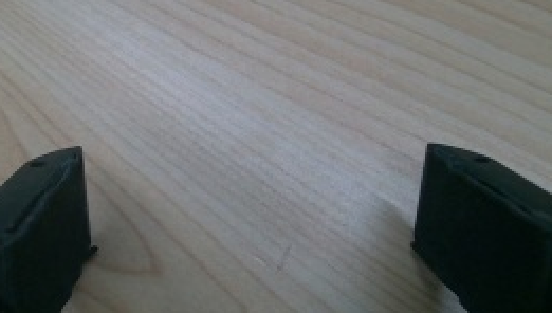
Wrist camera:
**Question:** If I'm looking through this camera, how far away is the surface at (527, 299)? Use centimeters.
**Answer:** The camera is 6.8 cm from the surface at (527, 299).

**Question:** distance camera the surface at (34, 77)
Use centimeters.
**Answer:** Looks like 11.8 cm.

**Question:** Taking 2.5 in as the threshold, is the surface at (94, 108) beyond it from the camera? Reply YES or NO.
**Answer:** YES

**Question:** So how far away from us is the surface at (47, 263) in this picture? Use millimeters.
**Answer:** 66 mm, roughly.

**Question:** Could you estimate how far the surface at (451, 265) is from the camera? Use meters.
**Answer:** About 0.084 m from the camera.

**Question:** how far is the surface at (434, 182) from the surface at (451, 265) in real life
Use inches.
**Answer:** About 0.6 in.

